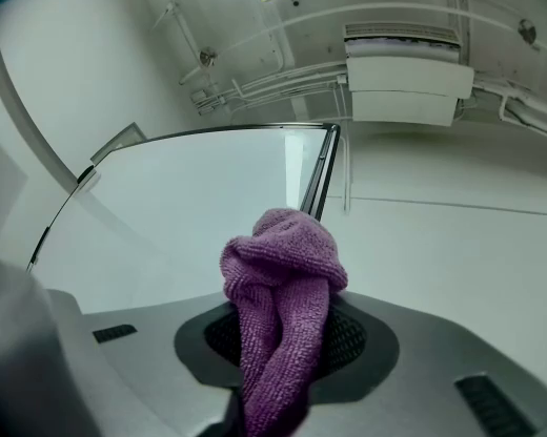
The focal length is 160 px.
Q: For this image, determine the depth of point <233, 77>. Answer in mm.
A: Depth: 1455 mm.
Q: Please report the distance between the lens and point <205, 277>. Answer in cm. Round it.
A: Depth: 14 cm.
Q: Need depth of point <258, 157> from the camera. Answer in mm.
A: I'd estimate 226 mm.
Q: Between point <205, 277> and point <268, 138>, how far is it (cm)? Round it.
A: I get 23 cm.
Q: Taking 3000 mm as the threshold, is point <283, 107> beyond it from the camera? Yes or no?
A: no
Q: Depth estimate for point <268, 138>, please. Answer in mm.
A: The camera is 253 mm from point <268, 138>.
